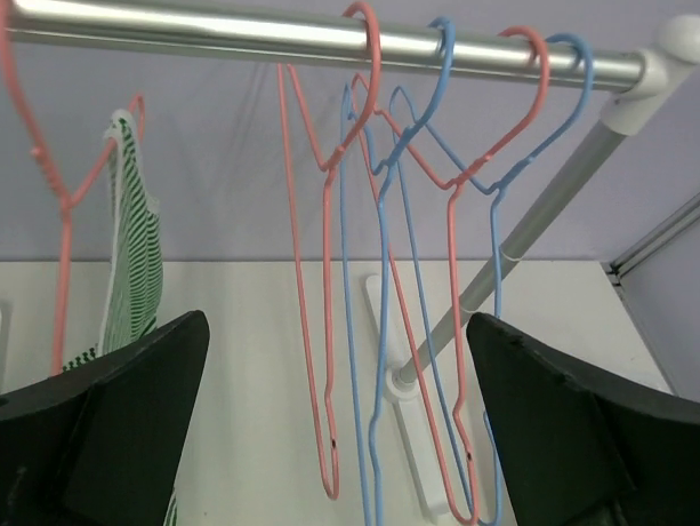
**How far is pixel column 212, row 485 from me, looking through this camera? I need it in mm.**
534 mm.

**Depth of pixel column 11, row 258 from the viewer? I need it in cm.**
63.1 cm.

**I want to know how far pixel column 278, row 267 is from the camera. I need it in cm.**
73.6 cm.

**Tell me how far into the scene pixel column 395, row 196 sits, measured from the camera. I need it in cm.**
66.3 cm.

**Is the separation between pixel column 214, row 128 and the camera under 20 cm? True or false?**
False.

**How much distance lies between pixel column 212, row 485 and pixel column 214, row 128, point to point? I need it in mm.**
424 mm.

